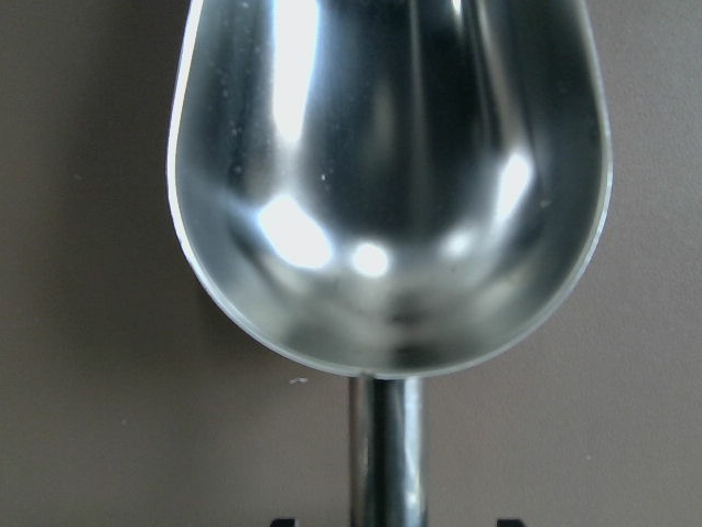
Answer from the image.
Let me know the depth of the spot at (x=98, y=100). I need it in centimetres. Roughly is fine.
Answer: Approx. 15 centimetres.
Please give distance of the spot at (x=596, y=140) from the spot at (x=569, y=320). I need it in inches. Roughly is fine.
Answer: Approx. 2 inches.
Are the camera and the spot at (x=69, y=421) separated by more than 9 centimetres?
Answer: Yes.
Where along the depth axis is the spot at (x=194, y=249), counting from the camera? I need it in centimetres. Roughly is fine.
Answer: Approx. 12 centimetres.
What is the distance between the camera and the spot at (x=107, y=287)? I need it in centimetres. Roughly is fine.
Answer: Approx. 16 centimetres.
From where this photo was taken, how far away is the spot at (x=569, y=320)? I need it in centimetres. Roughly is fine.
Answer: Approx. 16 centimetres.
